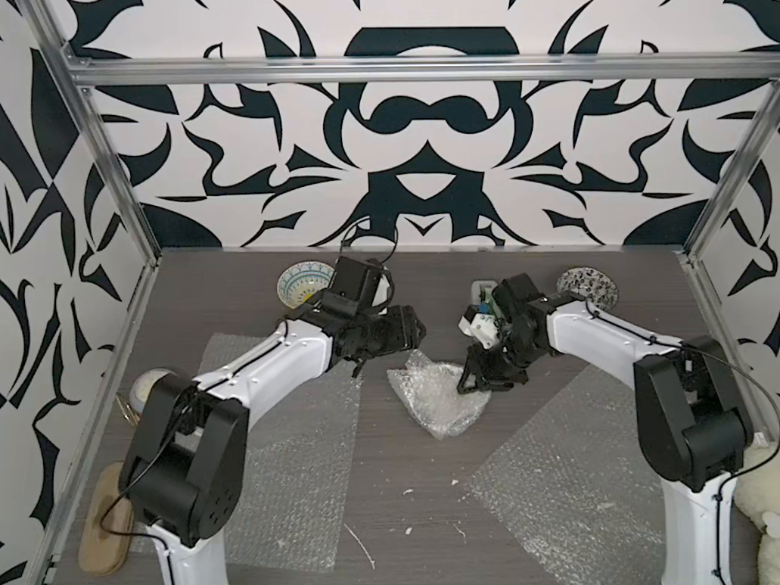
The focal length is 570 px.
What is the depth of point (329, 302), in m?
0.75
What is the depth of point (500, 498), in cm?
88.7
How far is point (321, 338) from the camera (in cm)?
65.8
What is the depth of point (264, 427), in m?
0.97
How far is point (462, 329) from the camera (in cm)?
96.9
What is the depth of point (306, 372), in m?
0.63
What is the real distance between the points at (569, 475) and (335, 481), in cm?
37.1
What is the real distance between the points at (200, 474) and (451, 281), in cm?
70.5
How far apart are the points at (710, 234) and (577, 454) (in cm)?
60.7
